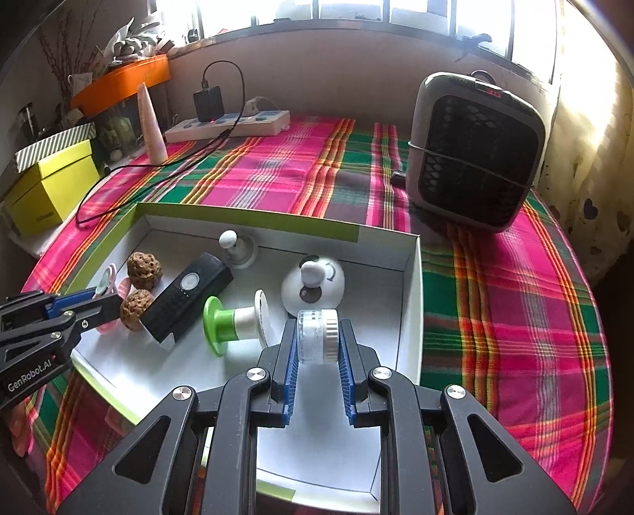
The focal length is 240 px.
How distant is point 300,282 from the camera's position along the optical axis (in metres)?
0.14

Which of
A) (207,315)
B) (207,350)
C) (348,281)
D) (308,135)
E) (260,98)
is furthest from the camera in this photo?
(260,98)

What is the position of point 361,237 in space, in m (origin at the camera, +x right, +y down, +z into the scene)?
(0.029, -0.018, 0.151)

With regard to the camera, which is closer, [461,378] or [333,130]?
[461,378]

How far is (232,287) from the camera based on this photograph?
0.16m

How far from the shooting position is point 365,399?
0.227 feet

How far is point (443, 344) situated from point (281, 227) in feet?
0.42

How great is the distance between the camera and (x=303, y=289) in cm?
13.6

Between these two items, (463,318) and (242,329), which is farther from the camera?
(463,318)

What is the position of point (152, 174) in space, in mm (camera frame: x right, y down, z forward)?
(-249, -140, 294)

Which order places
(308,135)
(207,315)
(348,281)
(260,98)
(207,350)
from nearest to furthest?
(207,315) < (207,350) < (348,281) < (308,135) < (260,98)

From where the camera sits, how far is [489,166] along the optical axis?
5.67 inches

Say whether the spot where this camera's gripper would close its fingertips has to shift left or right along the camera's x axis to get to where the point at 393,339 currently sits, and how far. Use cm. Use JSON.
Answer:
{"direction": "right", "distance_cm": 4.5}

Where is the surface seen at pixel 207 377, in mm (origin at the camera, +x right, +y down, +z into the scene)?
(-61, 64, 120)

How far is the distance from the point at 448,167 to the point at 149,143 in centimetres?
40.8

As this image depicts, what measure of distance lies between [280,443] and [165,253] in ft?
0.57

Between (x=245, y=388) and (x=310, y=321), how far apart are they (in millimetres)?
48

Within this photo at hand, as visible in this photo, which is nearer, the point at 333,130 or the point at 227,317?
the point at 227,317

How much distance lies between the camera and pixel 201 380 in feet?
0.39

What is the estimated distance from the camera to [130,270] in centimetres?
14.0

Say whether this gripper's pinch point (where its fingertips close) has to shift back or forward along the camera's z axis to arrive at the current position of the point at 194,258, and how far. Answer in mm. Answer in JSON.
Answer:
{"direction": "forward", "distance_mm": 48}

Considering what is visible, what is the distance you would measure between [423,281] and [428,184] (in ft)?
0.28

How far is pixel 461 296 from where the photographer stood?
0.498 feet

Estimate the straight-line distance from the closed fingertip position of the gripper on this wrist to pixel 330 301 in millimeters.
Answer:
19

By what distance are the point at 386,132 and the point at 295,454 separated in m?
0.43

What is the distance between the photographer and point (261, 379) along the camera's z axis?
7.4 centimetres

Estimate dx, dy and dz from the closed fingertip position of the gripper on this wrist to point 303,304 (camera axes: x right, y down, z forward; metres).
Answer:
(-0.008, -0.015, 0.005)
